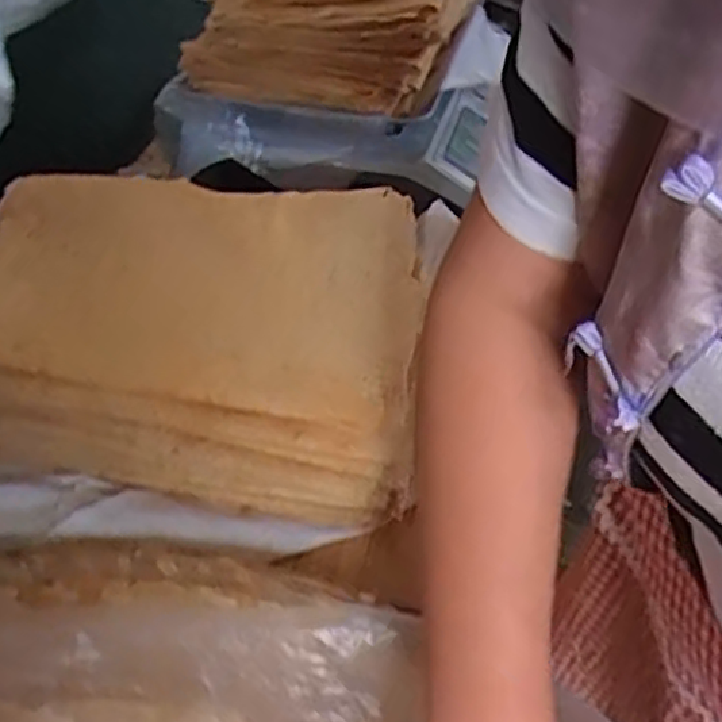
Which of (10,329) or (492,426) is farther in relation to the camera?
(10,329)

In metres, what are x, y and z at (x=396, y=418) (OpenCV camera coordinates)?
(0.021, 0.034, 0.517)

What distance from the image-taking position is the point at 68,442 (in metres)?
0.537

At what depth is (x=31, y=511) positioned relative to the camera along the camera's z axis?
0.551 meters

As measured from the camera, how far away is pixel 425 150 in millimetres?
763

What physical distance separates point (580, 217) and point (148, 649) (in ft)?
1.044

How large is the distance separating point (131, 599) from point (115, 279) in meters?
0.196

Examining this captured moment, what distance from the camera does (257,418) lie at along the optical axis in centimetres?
50.9

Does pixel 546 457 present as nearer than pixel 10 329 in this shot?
Yes

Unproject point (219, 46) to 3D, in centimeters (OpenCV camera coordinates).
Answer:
(-11.8, -26.2, 70.6)

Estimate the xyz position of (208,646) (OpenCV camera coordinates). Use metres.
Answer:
(-0.079, 0.149, 0.457)

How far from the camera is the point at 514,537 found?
385 millimetres

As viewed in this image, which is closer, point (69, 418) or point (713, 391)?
point (713, 391)

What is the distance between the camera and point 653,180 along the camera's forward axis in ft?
0.871

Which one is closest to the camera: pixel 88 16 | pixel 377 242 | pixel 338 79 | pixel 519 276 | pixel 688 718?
pixel 519 276

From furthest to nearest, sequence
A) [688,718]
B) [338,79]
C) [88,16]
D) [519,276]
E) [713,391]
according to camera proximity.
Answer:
[88,16] → [338,79] → [688,718] → [519,276] → [713,391]

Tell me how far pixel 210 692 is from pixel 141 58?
92.6 cm

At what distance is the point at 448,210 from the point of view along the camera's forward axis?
2.400 feet

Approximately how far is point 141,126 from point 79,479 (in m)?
0.750

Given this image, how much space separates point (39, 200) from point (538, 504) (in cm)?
39.2

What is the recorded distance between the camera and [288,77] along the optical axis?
27.87 inches

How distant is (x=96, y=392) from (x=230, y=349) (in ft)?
0.272

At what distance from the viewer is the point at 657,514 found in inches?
18.51
